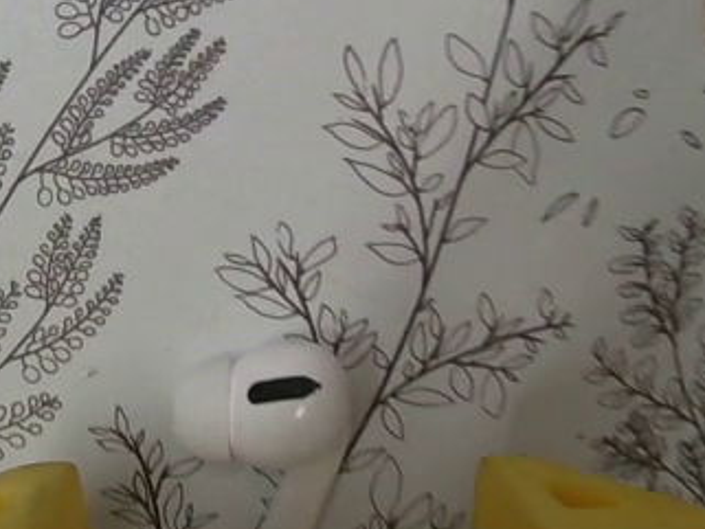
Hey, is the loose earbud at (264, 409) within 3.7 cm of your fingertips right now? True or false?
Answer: true
